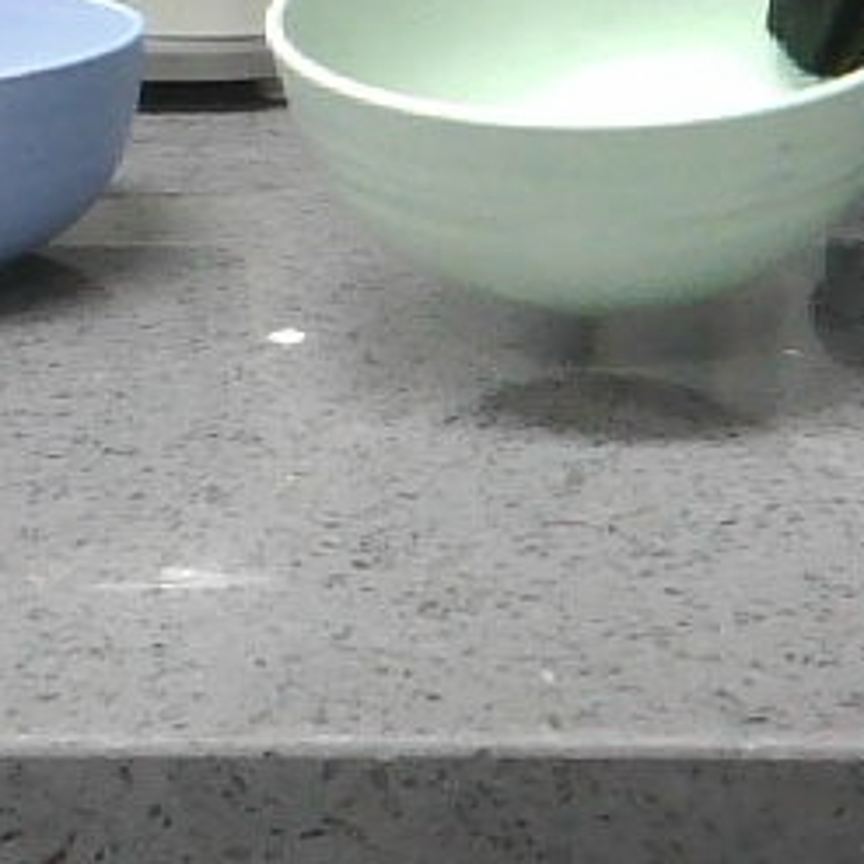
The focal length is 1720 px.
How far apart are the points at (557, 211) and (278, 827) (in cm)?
12.2
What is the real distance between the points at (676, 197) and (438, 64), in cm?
12.3
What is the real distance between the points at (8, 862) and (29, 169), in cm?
19.0
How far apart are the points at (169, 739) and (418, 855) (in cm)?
3.9
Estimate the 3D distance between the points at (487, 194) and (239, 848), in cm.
12.4
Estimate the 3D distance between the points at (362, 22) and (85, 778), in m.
0.21
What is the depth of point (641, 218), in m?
0.31
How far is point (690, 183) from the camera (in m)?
0.31
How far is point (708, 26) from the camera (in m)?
0.41
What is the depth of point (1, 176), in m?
0.38
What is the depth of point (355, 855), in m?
0.25
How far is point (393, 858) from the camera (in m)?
0.25
